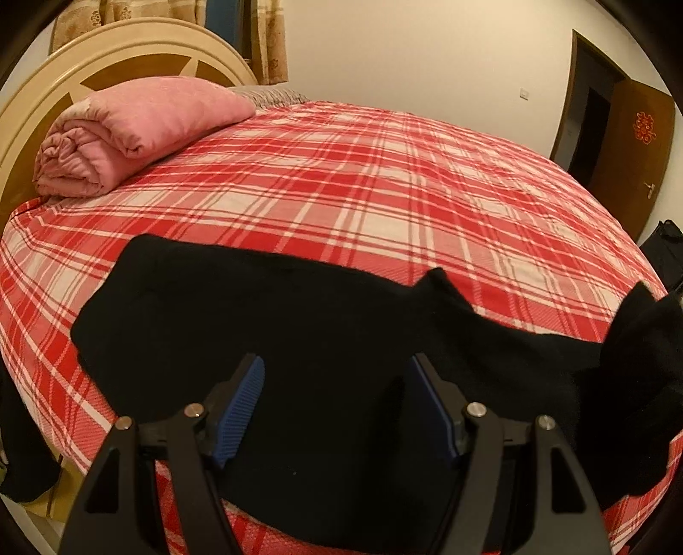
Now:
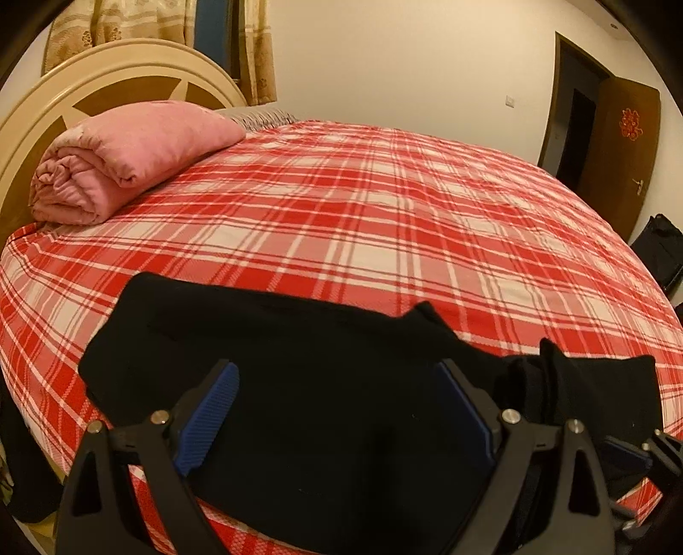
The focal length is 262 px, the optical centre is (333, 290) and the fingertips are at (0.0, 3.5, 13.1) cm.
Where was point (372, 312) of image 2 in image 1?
[382, 278]
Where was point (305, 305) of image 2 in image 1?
[313, 266]
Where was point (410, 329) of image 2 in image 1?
[421, 299]
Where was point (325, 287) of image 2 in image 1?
[334, 251]
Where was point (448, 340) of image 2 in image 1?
[461, 313]
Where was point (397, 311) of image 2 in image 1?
[409, 279]
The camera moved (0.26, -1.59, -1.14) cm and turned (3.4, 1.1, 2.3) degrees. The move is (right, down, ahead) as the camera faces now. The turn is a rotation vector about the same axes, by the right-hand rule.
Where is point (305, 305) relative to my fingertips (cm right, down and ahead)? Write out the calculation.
In image 1: (313, 266)
Lens distortion: small
With the camera's turn undone = (313, 266) rotated by (-3.4, -1.1, -2.3) degrees = (307, 283)
Parallax in y = 283 − 305 = -22 px
Pixels from centre = 283 − 290 = -7 px
Depth = (focal length × move down − pixels from centre × move ahead) / parallax = (262 × (-1.59) − (-7) × (-1.14)) / (-22) = (-416.58 − 7.98) / (-22) = -424.56 / (-22) = 19.3 cm
Right of the camera = (x − centre x) × depth / focal length = (305 − 333) × 19.3 / 262 = -2.1 cm
Down from the camera = (y − centre y) × depth / focal length = (305 − 290) × 19.3 / 262 = 1.1 cm
From the fingertips = (right, down, depth) − fingertips = (-2.1, 1.1, 19.3) − (0.0, 3.5, 13.1) = (-2.1, -2.4, 6.2) cm
Between the fingers? no
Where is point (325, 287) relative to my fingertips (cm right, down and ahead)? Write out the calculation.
In image 1: (334, 251)
Lens distortion: small
With the camera's turn undone = (334, 251) rotated by (-3.4, -1.1, -2.3) degrees = (328, 267)
Parallax in y = 267 − 287 = -20 px
Pixels from centre = 267 − 290 = -23 px
Depth = (focal length × move down − pixels from centre × move ahead) / parallax = (262 × (-1.59) − (-23) × (-1.14)) / (-20) = (-416.58 − 26.22) / (-20) = -442.8 / (-20) = 22.1 cm
Right of the camera = (x − centre x) × depth / focal length = (325 − 333) × 22.1 / 262 = -0.7 cm
Down from the camera = (y − centre y) × depth / focal length = (287 − 290) × 22.1 / 262 = -0.3 cm
From the fingertips = (right, down, depth) − fingertips = (-0.7, -0.3, 22.1) − (0.0, 3.5, 13.1) = (-0.7, -3.8, 9.0) cm
Between the fingers? no
